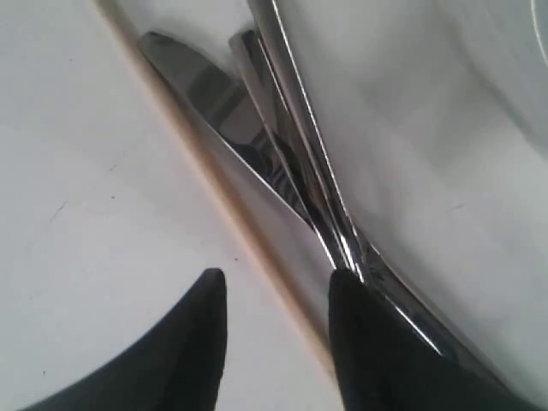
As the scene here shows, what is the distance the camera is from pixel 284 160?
142 millimetres

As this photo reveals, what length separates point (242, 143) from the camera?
14.2 centimetres

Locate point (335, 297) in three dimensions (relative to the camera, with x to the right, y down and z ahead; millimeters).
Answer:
(17, 30, 114)

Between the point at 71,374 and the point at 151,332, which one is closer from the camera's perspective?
the point at 151,332

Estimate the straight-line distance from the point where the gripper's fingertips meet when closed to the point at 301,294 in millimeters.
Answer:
32

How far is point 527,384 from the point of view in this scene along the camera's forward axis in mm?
156

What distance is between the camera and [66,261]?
14.6 cm

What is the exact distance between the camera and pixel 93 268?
0.146 metres

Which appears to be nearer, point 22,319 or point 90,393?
point 90,393

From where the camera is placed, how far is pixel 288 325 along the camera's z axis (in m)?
0.151

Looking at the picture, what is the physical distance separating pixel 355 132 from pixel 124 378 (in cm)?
10.6

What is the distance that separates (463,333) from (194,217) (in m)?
0.105

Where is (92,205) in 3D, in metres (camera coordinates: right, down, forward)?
(-0.061, 0.006, 0.144)

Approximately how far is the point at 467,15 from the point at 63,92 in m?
0.136

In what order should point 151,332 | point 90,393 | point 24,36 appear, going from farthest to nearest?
point 24,36 → point 151,332 → point 90,393

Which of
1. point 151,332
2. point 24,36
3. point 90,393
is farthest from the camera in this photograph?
point 24,36

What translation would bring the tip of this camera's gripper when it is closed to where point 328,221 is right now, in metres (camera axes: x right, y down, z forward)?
(0.018, -0.020, 0.025)

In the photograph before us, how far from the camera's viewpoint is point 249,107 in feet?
0.462

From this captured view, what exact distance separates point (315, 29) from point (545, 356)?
0.473ft

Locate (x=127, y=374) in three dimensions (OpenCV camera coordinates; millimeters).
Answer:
(-24, 30, 69)

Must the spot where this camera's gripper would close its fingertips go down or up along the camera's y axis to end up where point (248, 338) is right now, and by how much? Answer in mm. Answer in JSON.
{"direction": "down", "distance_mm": 22}

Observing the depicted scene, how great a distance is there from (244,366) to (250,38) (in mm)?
114

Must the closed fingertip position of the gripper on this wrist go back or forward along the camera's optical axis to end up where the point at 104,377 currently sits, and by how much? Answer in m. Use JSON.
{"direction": "back", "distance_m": 0.051}

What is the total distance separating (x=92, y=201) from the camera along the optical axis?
0.473 feet

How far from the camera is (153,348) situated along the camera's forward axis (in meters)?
0.078

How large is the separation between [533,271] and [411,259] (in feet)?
0.146

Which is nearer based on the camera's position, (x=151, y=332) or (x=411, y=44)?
(x=151, y=332)
